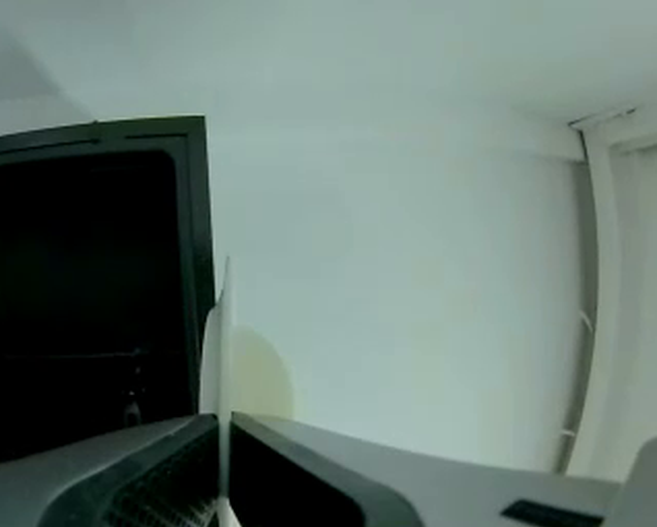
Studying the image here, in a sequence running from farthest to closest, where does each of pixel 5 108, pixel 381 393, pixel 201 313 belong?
pixel 381 393 → pixel 5 108 → pixel 201 313

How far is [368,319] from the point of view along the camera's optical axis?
0.857 meters

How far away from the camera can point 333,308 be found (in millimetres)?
816

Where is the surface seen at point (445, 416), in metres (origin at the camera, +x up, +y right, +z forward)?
(-0.479, 0.395, 0.989)

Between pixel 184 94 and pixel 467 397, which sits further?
pixel 467 397

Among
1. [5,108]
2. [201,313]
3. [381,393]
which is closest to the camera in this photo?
[201,313]

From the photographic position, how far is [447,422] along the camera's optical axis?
0.995m

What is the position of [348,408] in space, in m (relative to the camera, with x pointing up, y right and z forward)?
(-0.393, 0.069, 0.843)

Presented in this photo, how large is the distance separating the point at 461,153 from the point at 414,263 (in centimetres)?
38.7

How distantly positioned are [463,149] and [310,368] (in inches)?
31.50

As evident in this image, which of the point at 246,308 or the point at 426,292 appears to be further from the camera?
the point at 426,292

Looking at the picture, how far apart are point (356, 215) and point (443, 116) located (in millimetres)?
438

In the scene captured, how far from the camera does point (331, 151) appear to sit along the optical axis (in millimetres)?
805

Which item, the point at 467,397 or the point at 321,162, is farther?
the point at 467,397

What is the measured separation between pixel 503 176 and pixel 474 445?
2.992ft

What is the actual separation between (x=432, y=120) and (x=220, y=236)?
0.715 meters

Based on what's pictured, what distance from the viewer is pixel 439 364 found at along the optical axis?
0.963 m

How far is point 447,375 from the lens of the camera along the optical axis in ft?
3.214

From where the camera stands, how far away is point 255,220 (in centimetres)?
73.0

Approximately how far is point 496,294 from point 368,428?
591 millimetres

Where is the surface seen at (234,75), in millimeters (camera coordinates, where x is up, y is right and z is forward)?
(440, -191, 634)

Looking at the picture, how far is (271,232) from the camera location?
0.746 metres

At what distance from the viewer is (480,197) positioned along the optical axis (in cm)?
101.4
